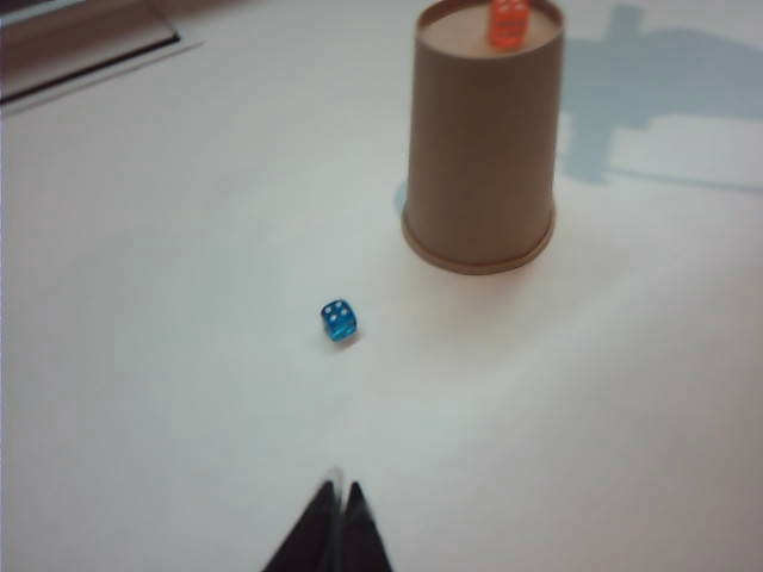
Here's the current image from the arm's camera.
how wide would u say the blue die at column 340, row 324 is
I need it in cm.
=> 1.3 centimetres
What depth would a depth sensor at the camera report for the blue die at column 340, row 324?
a) 14.0 centimetres
b) 33.9 centimetres
c) 21.8 centimetres
=> c) 21.8 centimetres
